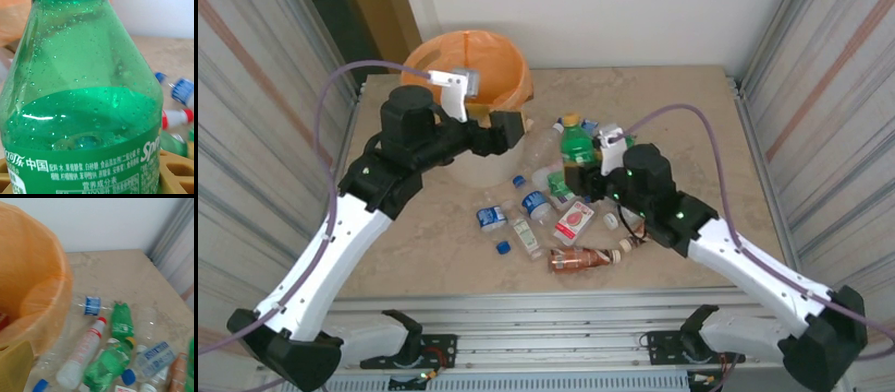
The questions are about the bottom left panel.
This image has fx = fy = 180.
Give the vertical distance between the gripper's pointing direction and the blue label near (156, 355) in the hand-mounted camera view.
down: 11.3 in
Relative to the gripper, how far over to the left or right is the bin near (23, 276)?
left: 7.3 in
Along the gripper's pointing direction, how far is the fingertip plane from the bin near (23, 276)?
9.5 in
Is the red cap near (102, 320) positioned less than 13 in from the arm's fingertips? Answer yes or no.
no
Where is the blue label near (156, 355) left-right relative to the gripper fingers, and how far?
right: 3.6 in
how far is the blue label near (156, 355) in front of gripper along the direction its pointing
9.6 in
